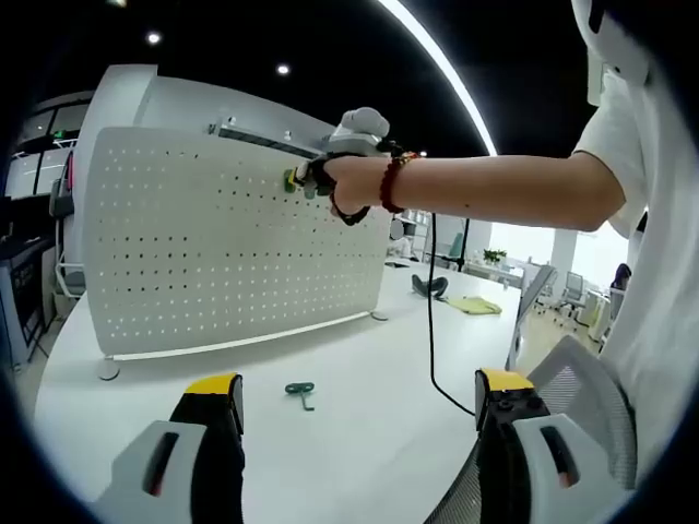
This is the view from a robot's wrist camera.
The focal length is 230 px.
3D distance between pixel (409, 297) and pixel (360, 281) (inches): 15
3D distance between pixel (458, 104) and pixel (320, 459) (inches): 145
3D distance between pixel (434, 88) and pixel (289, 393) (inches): 132
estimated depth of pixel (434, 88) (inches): 87
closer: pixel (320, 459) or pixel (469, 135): pixel (320, 459)
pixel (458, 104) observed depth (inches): 95
